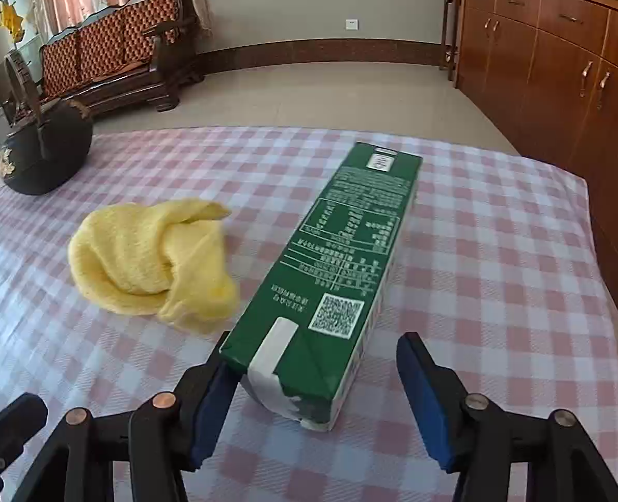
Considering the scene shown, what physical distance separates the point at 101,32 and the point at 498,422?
2919mm

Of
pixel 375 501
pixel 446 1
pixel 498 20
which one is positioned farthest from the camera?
pixel 446 1

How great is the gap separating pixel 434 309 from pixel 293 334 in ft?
0.295

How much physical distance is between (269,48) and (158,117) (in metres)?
1.009

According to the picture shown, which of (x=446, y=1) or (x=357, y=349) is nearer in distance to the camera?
(x=357, y=349)

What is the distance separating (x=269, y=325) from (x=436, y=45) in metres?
2.565

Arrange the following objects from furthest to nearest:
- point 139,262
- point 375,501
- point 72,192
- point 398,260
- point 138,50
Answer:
point 138,50
point 72,192
point 398,260
point 139,262
point 375,501

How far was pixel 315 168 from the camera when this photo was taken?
248mm

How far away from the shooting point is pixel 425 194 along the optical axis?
215 mm

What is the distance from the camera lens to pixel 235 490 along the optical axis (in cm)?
10.1

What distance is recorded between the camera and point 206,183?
0.251 meters

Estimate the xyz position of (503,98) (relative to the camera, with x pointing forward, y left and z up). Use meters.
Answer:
(1.141, -0.883, 0.705)

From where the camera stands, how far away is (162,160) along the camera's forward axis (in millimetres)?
294

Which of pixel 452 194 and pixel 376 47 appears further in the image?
pixel 376 47

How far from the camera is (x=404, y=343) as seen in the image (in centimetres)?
10.4

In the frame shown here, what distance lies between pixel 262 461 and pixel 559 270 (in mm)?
199

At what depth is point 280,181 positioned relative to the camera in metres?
0.241

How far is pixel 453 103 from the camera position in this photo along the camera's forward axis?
1473 millimetres

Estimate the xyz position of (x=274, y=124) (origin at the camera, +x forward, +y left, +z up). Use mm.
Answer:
(1348, 158, 570)

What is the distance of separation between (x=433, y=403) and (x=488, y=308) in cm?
9.6

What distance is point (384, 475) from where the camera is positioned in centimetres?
10.1

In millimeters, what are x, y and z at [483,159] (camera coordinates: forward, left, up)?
(245, -155, 82)

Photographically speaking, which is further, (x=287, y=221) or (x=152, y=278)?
(x=287, y=221)
